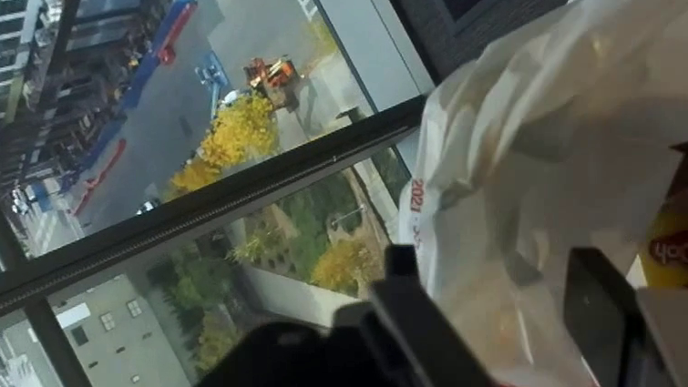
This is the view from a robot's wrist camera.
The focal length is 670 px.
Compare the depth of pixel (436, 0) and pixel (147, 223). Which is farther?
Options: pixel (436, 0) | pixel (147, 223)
pixel (436, 0)
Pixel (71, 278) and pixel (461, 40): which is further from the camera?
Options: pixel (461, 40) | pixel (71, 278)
pixel (461, 40)
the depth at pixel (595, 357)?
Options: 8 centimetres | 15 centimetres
15 centimetres
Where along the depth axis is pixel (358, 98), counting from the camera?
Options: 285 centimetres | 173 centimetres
173 centimetres
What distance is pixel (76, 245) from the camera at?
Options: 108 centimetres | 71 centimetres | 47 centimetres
108 centimetres
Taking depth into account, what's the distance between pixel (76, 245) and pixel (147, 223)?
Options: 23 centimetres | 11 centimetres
11 centimetres
